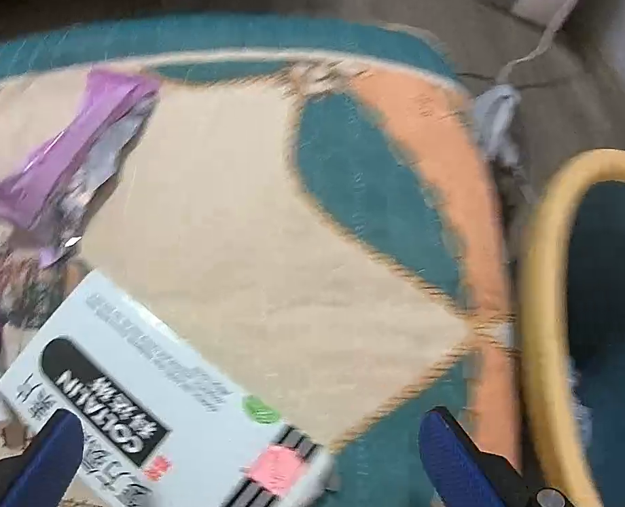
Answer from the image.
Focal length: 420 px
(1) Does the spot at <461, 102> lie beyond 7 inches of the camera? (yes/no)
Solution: Yes.
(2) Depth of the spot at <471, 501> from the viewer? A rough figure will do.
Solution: Around 8 centimetres.
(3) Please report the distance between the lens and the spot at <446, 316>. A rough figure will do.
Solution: Around 18 centimetres.
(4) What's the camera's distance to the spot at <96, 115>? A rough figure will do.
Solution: Around 19 centimetres.
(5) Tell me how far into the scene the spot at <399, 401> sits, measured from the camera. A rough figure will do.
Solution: Around 16 centimetres.
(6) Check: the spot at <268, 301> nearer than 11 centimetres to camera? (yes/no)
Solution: No.
